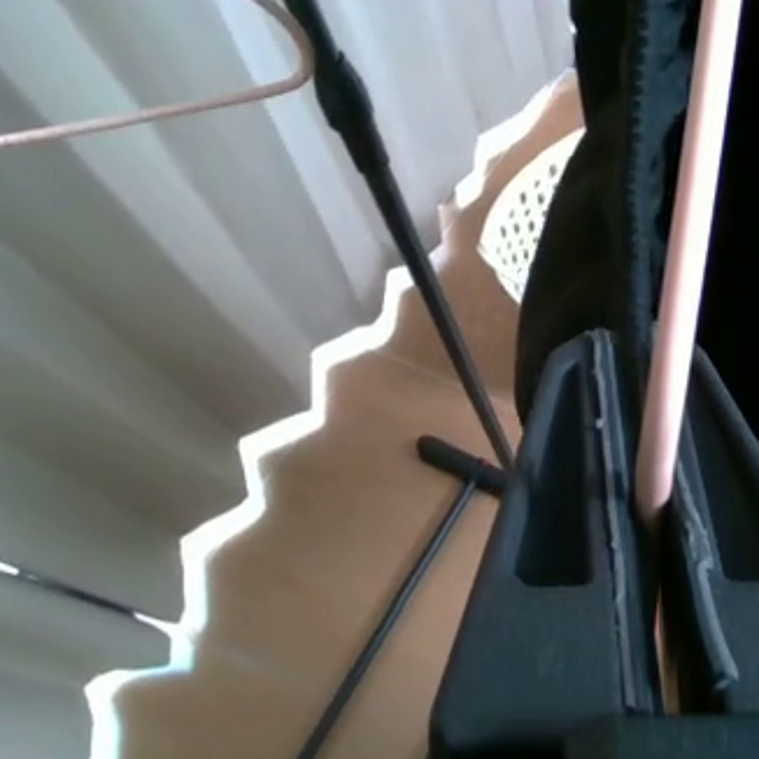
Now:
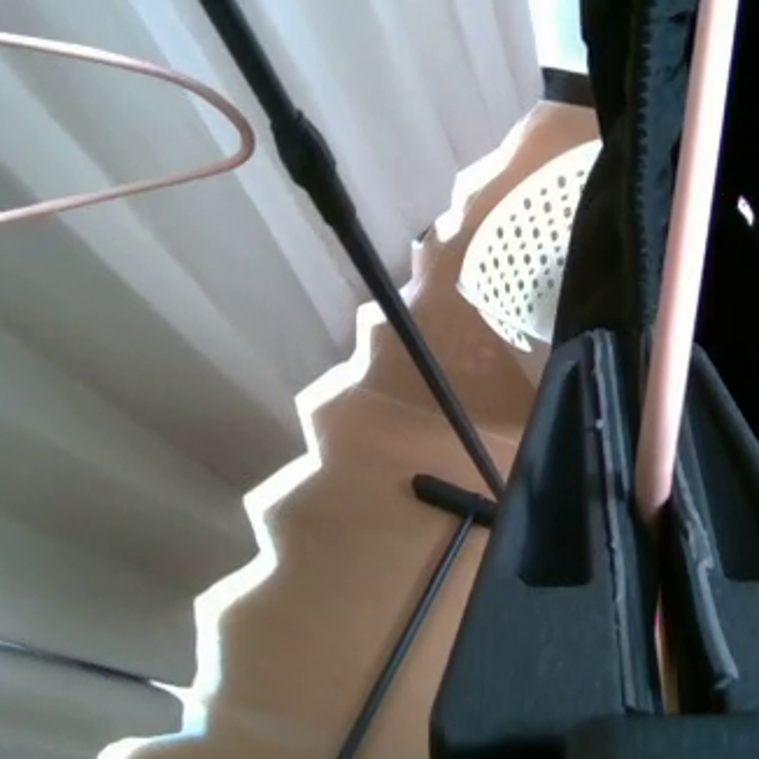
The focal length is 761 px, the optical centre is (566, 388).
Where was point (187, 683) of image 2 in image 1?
[174, 619]
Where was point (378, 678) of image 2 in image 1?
[368, 633]
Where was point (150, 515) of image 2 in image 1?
[151, 454]
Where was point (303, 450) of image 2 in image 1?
[309, 403]
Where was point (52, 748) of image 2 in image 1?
[41, 676]
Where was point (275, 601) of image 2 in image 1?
[267, 547]
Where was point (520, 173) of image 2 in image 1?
[545, 139]
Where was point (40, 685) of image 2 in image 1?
[34, 615]
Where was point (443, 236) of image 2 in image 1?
[463, 199]
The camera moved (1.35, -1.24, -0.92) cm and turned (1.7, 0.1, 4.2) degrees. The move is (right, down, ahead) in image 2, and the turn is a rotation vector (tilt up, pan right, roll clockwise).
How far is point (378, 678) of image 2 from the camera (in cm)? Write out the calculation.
Same point in image 1: (368, 633)
Lens distortion: small
Without the rotation = (368, 633) rotated by (-1.7, -0.1, -4.2) degrees = (384, 672)
Shift in x = 384 − 378 = 6 px, too small to triangulate
Depth by eye ≈ 120.1 cm
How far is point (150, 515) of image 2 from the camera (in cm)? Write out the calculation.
Same point in image 1: (151, 454)
Lens distortion: small
Without the rotation = (151, 454) rotated by (-1.7, -0.1, -4.2) degrees = (155, 507)
Shift in y = 507 − 515 = -8 px, too small to triangulate
Depth by eye ≈ 106.1 cm
